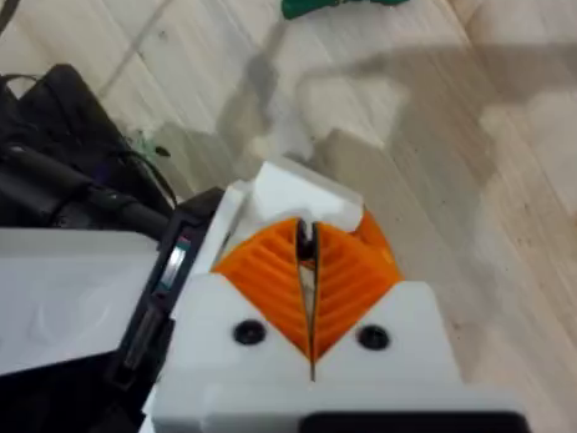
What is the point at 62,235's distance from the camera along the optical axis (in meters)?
0.18

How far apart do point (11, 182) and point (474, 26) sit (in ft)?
1.02

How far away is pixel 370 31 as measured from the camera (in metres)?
0.34

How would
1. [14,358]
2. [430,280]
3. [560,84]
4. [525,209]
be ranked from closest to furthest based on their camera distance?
[14,358] → [560,84] → [525,209] → [430,280]

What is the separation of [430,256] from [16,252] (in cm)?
30.8

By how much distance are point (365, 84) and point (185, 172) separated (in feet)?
0.58

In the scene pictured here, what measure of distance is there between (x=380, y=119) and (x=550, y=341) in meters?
0.23

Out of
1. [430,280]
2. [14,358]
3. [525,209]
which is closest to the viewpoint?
[14,358]

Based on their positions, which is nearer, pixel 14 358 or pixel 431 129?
pixel 14 358

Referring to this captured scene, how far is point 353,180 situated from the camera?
37.8 cm

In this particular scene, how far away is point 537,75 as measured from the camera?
323mm

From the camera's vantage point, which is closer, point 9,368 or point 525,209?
point 9,368

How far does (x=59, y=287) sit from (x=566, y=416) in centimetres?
42.1

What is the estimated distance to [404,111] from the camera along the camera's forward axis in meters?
0.35

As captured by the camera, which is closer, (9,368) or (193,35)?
(9,368)

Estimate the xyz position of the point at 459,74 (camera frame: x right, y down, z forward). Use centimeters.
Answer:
(12.8, -10.6, 33.5)

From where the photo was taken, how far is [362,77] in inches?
13.91

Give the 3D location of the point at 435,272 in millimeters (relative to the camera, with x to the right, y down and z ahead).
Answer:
(125, 48, 384)

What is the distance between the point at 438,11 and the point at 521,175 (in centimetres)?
13.8

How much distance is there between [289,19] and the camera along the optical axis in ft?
1.16

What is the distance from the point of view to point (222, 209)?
204mm

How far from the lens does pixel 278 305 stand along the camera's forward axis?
0.15 meters

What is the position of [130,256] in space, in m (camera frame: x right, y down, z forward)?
(-0.067, 0.017, 0.196)
